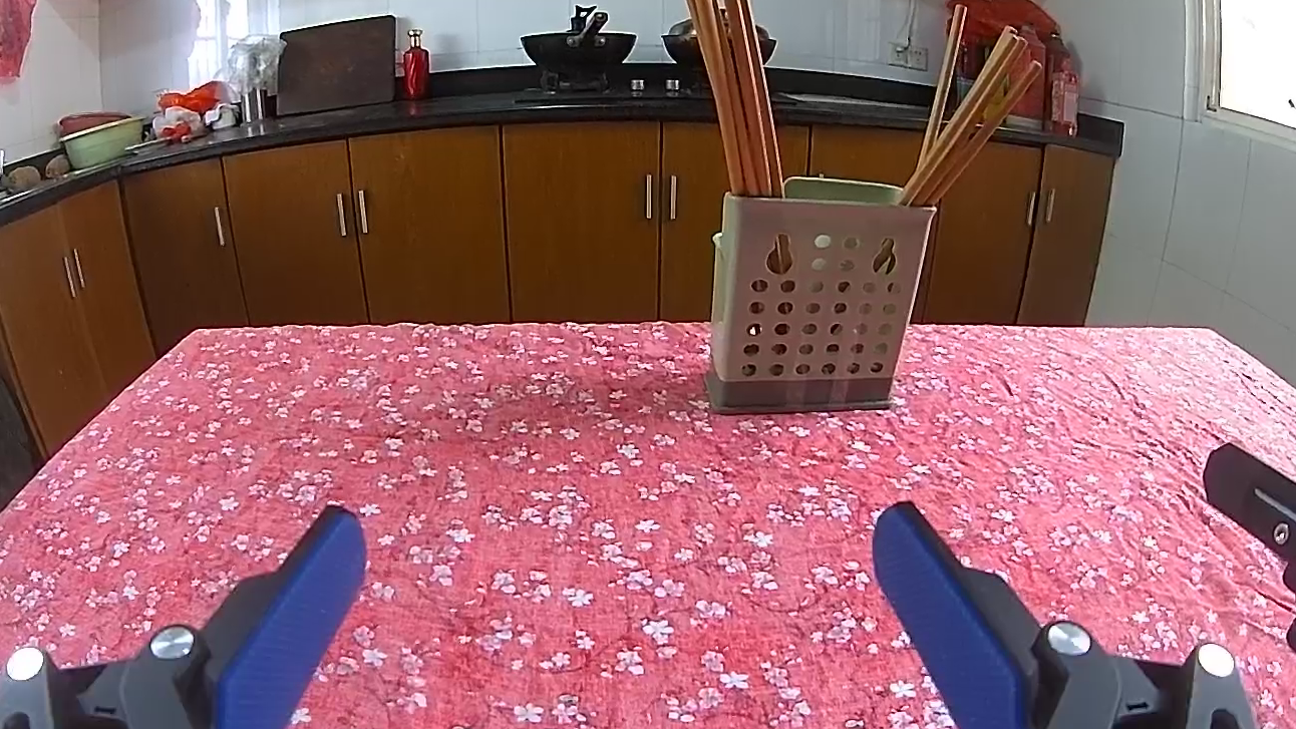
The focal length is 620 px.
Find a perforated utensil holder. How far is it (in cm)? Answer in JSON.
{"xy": [816, 273], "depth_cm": 35.6}
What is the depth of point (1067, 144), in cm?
147.5
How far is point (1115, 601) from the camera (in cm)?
21.8
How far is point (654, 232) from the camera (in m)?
1.51
